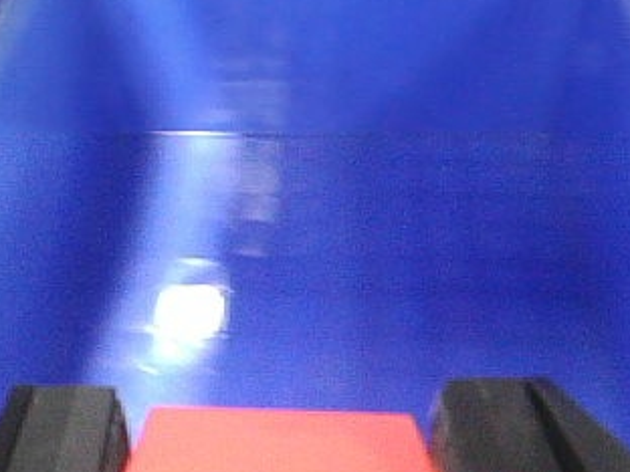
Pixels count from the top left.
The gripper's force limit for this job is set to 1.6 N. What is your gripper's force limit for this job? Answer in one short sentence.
The gripper's force limit is 1.6 N.

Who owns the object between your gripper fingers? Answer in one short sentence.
I can't tell who owns it from the photo.

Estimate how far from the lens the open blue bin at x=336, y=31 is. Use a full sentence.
From where the picture was taken, the open blue bin at x=336, y=31 is about 59.9 cm away.

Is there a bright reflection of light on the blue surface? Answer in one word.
Yes

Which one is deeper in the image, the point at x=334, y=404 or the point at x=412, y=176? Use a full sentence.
From the camera's viewpoint, the farther of the point at x=412, y=176 and the point at x=334, y=404 is the point at x=412, y=176.

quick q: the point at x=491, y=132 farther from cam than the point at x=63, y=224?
Yes

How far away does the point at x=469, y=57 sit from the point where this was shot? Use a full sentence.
In this image, the depth of the point at x=469, y=57 is roughly 61.9 cm.

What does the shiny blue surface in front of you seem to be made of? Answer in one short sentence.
It seems to be made of smooth, glossy plastic.

